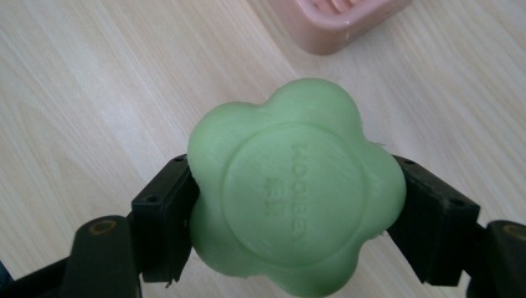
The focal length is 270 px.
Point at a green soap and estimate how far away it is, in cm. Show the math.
Pixel: (302, 185)
Edge pixels: (225, 105), (347, 279)
Size in pixels = √((347 - 225)² + (279 - 105)²) = 213 px
Actual size ≈ 5.8 cm
Depth = focal length × actual size / size in pixels = 270 × 5.8 / 213 = 7.4 cm
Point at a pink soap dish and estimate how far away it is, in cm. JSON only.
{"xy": [324, 22], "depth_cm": 13.5}
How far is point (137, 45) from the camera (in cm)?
17.1
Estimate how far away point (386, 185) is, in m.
0.073
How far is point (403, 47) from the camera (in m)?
0.165
